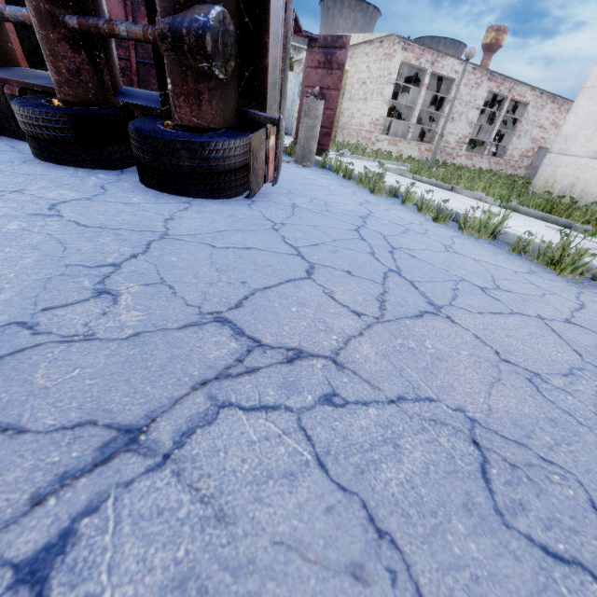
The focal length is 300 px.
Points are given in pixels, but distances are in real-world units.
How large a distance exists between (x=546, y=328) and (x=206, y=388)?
208 cm

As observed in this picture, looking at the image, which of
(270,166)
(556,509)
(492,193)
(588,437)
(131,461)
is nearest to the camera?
(131,461)

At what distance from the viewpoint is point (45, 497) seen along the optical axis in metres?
0.70

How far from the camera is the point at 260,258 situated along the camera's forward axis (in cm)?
210

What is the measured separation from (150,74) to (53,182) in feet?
24.1

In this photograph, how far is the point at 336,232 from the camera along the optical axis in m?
2.95

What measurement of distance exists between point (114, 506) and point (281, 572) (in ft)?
1.37

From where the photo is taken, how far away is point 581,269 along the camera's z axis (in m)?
2.83

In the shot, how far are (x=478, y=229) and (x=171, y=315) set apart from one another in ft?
12.6

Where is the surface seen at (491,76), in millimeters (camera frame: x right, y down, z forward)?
(10527, -12107, 16312)

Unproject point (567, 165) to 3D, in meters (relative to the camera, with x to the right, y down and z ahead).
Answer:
(6.34, -3.13, 7.04)

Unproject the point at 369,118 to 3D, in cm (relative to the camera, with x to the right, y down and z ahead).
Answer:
(367, -928, 1535)

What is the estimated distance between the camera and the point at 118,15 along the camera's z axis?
752 cm

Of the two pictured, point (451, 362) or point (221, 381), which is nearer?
point (221, 381)

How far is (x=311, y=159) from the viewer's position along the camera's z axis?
7.45 meters

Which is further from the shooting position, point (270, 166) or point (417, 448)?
point (270, 166)

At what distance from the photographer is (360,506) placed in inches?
31.6

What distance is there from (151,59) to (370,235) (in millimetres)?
8739

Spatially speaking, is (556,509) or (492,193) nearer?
(556,509)

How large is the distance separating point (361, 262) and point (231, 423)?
1719 mm

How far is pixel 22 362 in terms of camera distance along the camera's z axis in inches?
40.2

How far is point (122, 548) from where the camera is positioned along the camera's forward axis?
2.12 ft

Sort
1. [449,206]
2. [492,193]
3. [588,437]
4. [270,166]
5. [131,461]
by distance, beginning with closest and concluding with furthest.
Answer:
[131,461], [588,437], [270,166], [449,206], [492,193]
